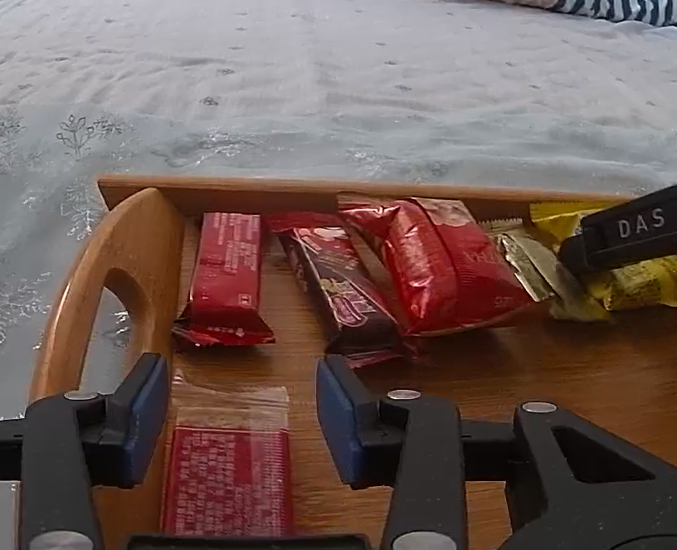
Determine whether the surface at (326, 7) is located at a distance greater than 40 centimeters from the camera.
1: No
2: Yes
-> 2: Yes
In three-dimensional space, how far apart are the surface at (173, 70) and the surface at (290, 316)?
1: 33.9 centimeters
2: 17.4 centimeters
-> 1: 33.9 centimeters
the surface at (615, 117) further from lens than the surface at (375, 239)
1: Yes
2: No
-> 1: Yes
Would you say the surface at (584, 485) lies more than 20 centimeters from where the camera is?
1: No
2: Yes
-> 1: No
